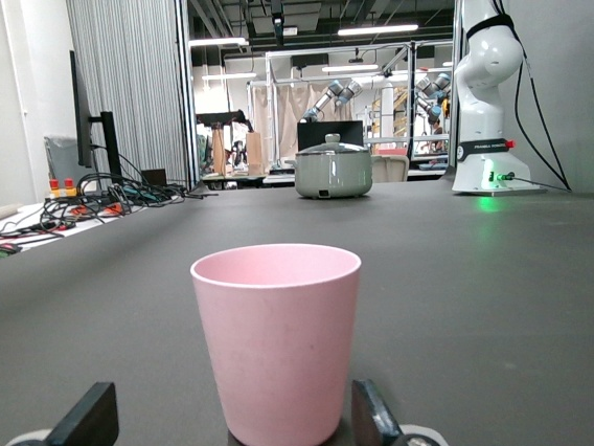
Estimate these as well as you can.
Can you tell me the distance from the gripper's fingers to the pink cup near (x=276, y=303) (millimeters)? Around 49 mm to the pink cup near (x=276, y=303).
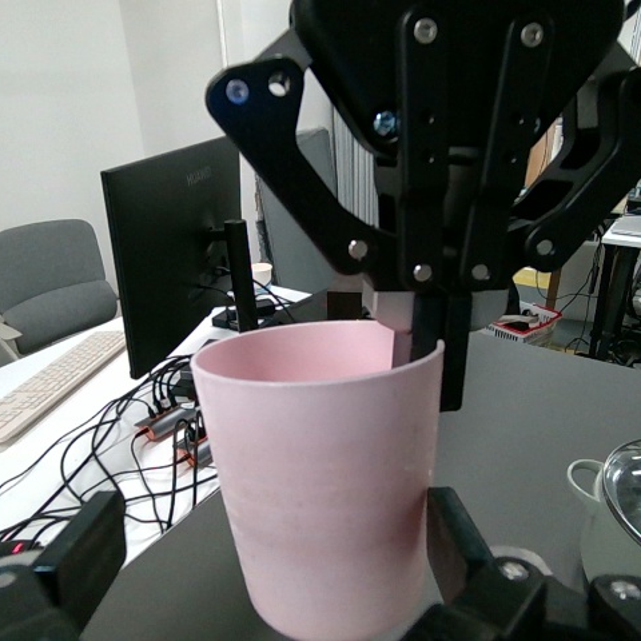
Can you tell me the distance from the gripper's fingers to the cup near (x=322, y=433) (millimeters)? Around 56 mm to the cup near (x=322, y=433).
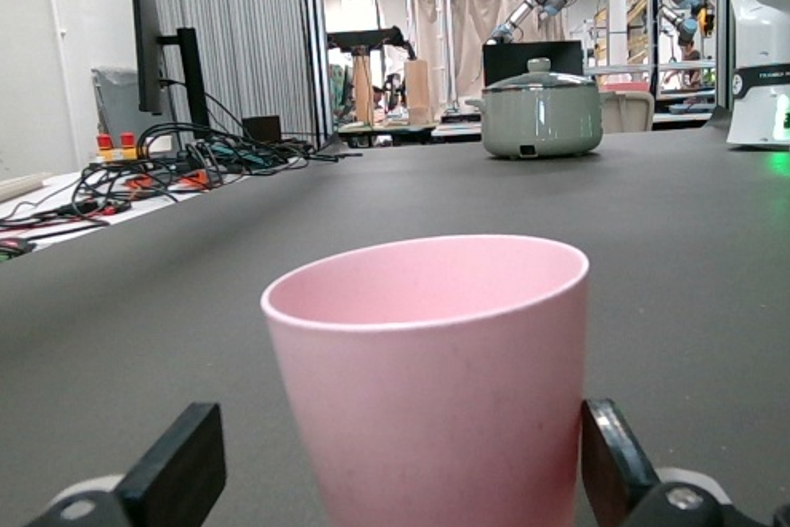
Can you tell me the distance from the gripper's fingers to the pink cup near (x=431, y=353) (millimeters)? Around 65 mm to the pink cup near (x=431, y=353).
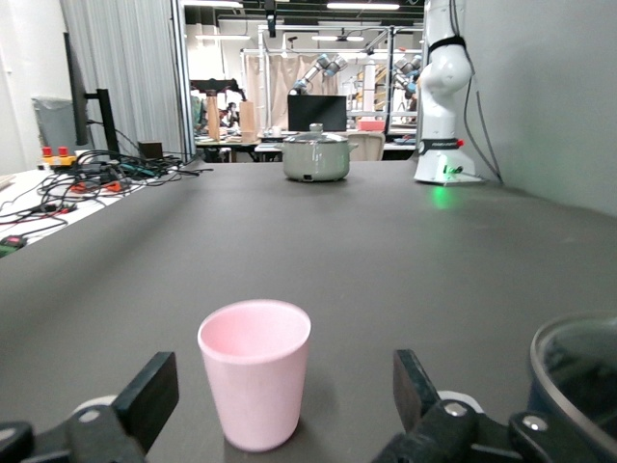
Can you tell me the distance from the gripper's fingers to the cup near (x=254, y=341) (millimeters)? Around 129 mm to the cup near (x=254, y=341).
